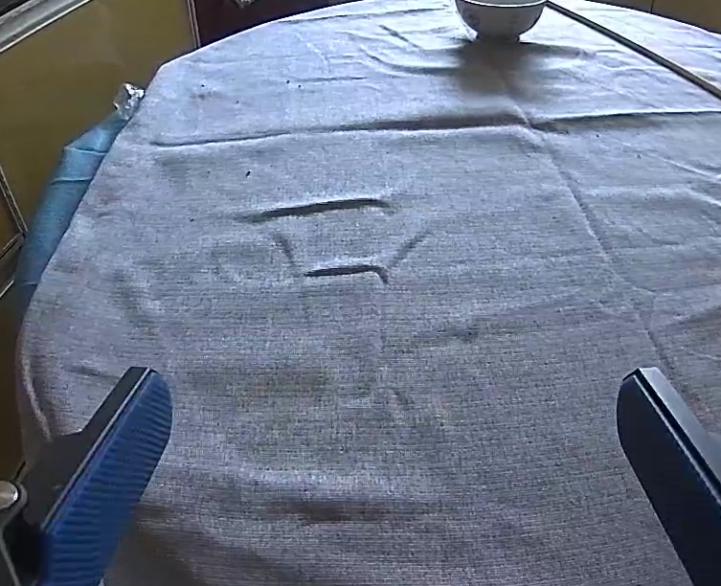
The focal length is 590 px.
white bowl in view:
Y.
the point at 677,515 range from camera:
82 mm.
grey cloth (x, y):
391,320
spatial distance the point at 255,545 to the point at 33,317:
218 mm.
